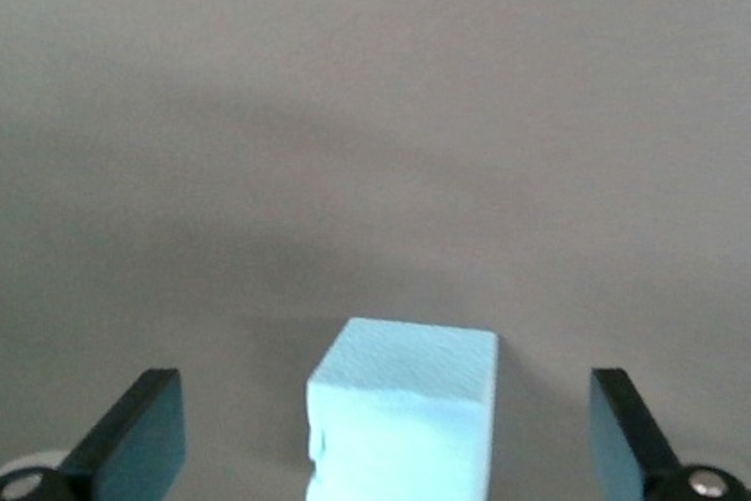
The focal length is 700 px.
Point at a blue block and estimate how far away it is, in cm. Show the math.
Location: (399, 471)
Edges: (310, 436), (490, 456)
Size in pixels = √((490 − 310)² + (456 − 436)²) = 181 px
True size ≈ 6.0 cm
Distance from the camera = focal length × true size / size in pixels = 700 × 6.0 / 181 = 23.2 cm
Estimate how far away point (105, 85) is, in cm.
27.8
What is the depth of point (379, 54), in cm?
26.2
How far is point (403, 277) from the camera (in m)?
0.272
